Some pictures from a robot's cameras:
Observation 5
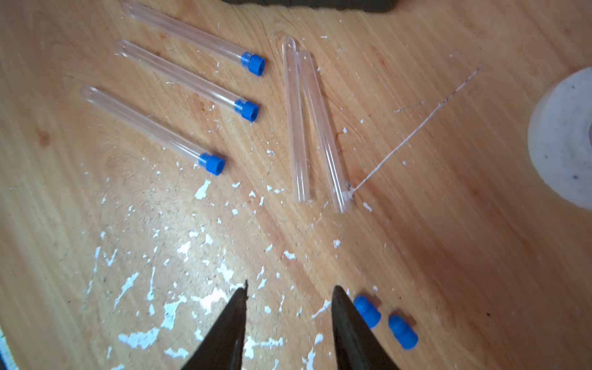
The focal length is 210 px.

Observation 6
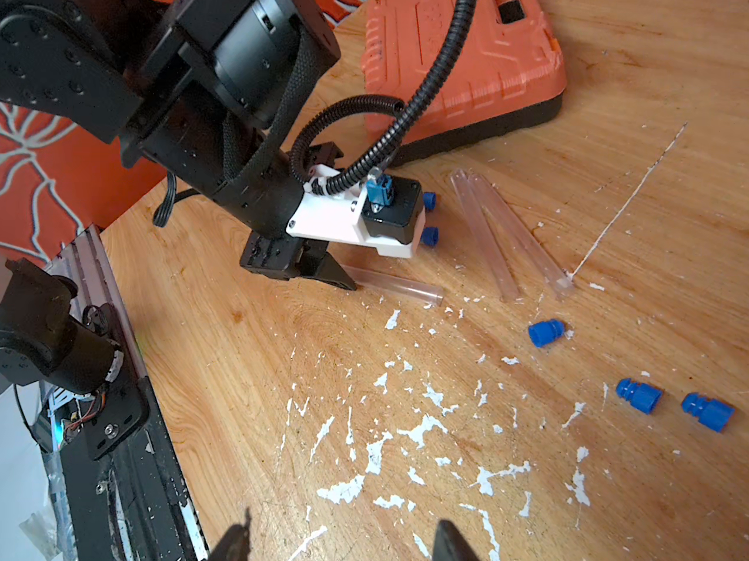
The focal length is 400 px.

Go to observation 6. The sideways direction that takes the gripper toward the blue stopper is right.
